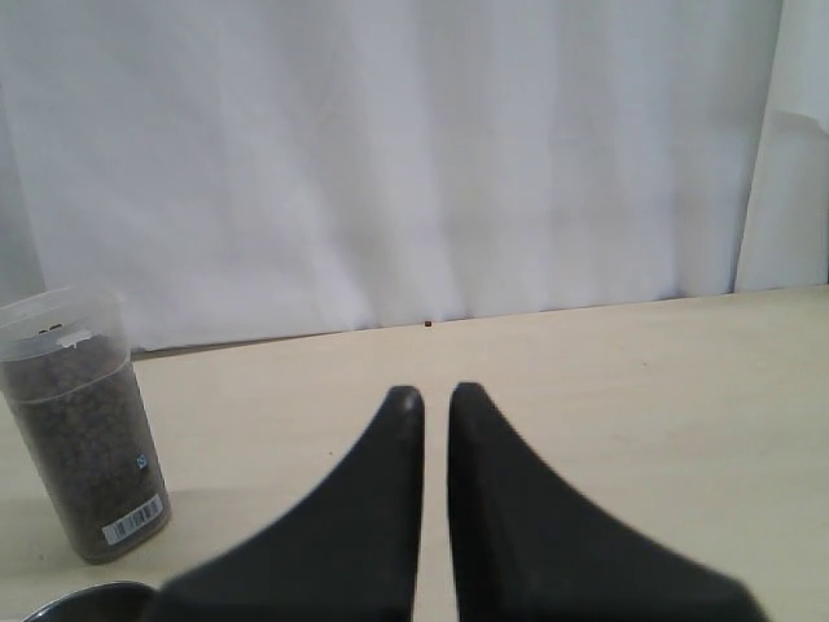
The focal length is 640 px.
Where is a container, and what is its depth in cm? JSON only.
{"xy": [68, 379], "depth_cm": 38.0}
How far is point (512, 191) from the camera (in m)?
0.682
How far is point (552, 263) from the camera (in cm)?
71.9
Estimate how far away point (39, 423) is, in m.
0.385
